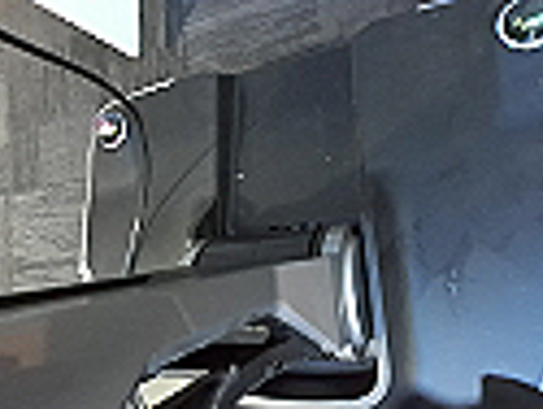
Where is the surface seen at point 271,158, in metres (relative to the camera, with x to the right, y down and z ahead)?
(0.001, -0.059, 0.494)

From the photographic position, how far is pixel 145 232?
0.519 m

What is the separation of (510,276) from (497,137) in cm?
13.4

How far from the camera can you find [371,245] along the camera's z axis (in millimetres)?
363

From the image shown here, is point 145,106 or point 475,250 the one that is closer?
point 475,250

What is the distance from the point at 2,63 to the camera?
1123mm

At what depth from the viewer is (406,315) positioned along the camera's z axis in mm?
360

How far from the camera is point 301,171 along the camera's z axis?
0.469m

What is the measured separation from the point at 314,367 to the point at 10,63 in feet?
3.912

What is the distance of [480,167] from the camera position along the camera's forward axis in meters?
0.360

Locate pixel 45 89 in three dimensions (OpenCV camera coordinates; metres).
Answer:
(-0.600, -0.307, 1.046)

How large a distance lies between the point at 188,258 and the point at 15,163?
0.937 m

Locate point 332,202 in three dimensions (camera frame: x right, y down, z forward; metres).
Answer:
(0.072, -0.003, 0.442)

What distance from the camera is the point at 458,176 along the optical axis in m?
0.367

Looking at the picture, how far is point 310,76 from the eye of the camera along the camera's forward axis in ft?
1.659

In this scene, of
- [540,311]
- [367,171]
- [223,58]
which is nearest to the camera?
[540,311]

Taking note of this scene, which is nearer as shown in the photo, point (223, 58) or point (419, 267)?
point (419, 267)

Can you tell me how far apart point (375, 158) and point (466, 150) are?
0.297ft

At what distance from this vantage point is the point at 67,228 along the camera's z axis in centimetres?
98.6

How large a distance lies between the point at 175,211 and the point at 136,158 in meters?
0.110

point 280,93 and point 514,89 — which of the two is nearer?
point 514,89

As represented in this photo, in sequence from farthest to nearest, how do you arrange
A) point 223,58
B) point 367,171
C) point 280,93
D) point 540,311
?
1. point 223,58
2. point 280,93
3. point 367,171
4. point 540,311

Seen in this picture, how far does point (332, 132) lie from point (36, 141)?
91.4cm
